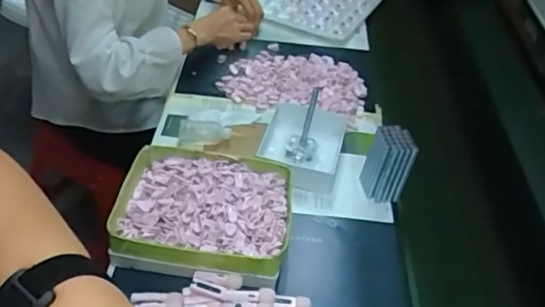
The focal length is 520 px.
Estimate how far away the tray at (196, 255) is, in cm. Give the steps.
Edge pixels: (116, 198), (290, 221)
Actual size ≈ 24.9 cm
Apparent size = √((290 − 116)² + (221 − 198)²) = 176 px
Depth = focal length × actual size / apparent size = 520 × 24.9 / 176 = 73.6 cm
